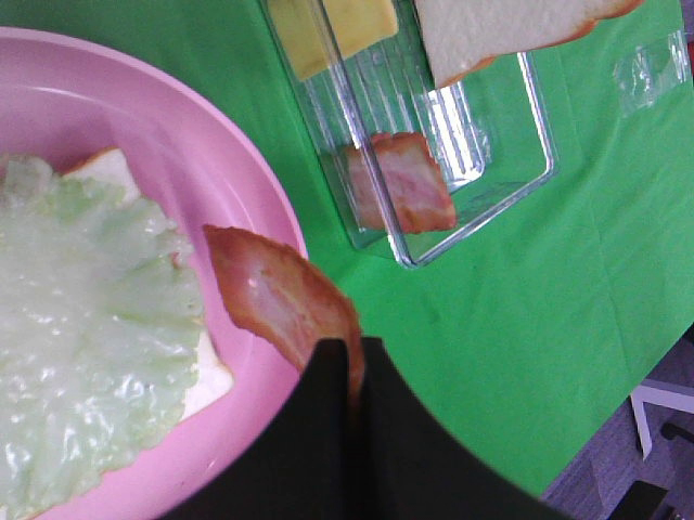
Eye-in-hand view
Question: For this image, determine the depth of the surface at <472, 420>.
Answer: It's roughly 0.35 metres from the lens.

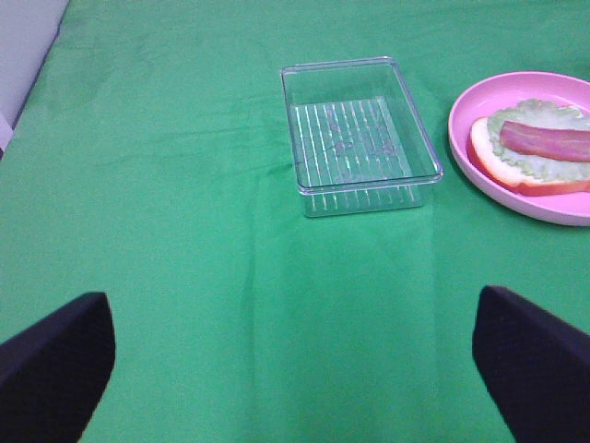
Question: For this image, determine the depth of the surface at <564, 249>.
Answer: It's roughly 0.41 metres from the lens.

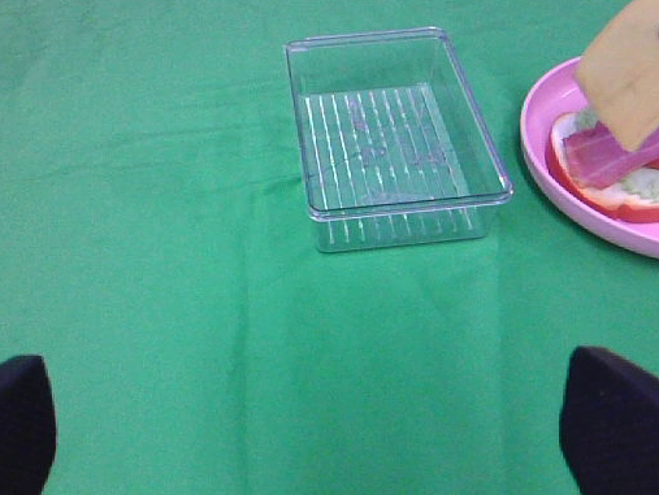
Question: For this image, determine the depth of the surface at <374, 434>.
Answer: It's roughly 0.37 metres from the lens.

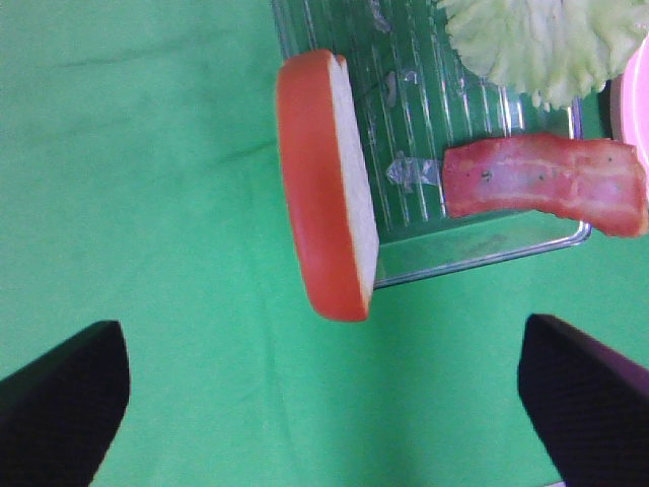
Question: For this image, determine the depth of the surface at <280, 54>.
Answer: It's roughly 0.28 metres from the lens.

